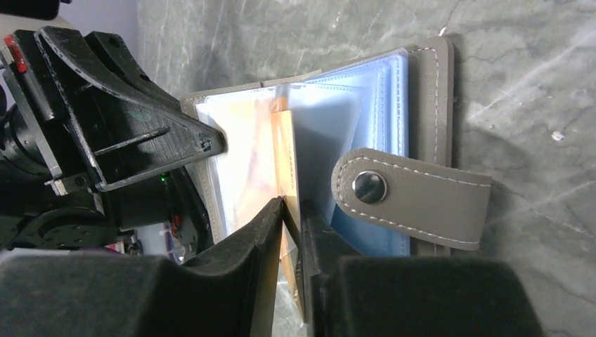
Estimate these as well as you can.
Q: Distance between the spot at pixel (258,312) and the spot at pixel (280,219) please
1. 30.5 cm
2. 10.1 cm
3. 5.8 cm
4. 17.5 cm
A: 3. 5.8 cm
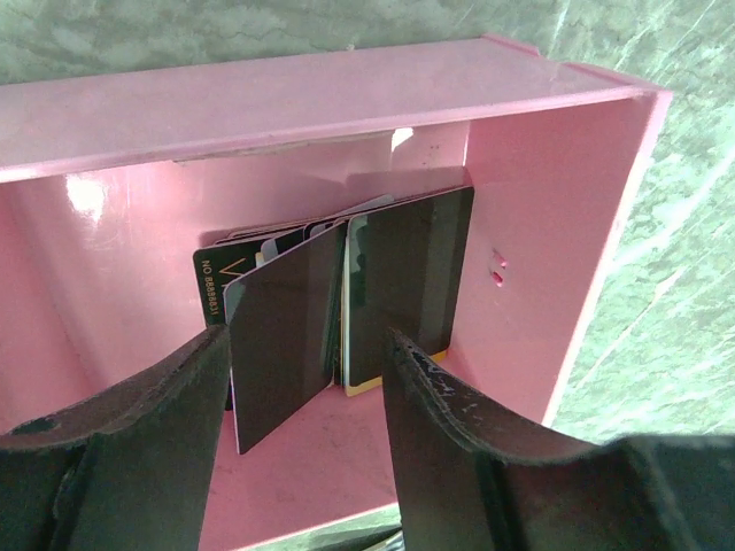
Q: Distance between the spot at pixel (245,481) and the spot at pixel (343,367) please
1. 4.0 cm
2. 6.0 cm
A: 2. 6.0 cm
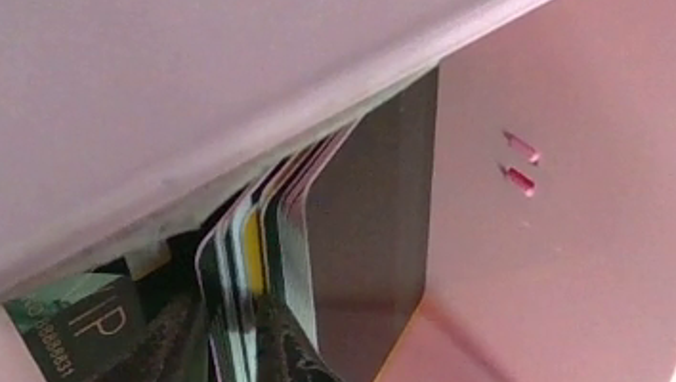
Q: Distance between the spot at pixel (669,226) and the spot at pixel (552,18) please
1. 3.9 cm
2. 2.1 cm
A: 1. 3.9 cm
